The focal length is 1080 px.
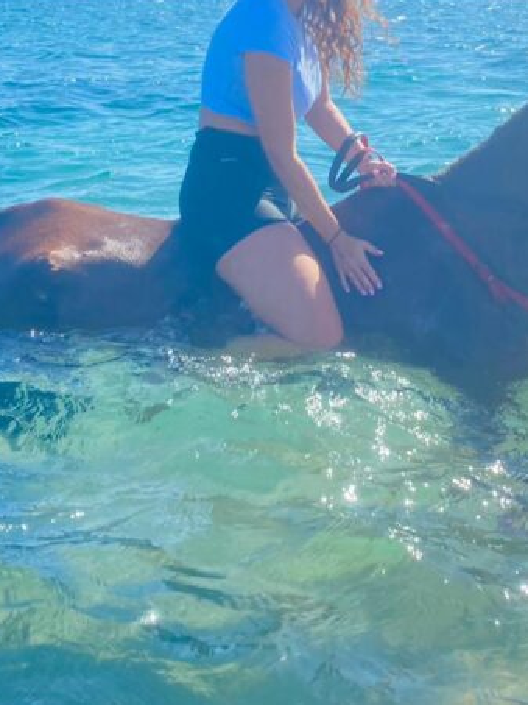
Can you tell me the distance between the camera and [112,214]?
19.7 ft

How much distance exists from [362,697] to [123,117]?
59.9ft

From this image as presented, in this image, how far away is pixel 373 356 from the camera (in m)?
5.44

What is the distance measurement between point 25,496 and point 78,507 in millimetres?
279

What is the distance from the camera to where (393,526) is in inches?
168

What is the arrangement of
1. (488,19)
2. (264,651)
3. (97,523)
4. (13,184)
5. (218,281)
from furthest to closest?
(488,19) > (13,184) > (218,281) > (97,523) > (264,651)

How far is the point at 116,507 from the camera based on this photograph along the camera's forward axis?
14.9 ft

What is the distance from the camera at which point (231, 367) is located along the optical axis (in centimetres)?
543

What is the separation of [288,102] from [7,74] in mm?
27743

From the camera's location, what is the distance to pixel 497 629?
3.59 metres

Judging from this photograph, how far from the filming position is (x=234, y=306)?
536cm

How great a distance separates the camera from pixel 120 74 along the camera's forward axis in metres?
30.2

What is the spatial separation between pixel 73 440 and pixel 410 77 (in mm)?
23487

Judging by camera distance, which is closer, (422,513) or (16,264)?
(422,513)

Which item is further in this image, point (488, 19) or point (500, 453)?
point (488, 19)

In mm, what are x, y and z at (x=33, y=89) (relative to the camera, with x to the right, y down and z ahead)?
(-5439, -6270, 26091)

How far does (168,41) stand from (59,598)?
4645cm

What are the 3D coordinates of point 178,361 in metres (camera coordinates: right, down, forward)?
(-0.42, 0.04, 5.45)

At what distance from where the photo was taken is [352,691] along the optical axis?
3.29 meters

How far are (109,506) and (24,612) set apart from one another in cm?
82

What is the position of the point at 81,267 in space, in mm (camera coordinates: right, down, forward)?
(-903, -432, 5527)

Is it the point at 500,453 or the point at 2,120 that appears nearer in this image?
the point at 500,453

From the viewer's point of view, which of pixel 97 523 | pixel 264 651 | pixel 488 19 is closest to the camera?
pixel 264 651
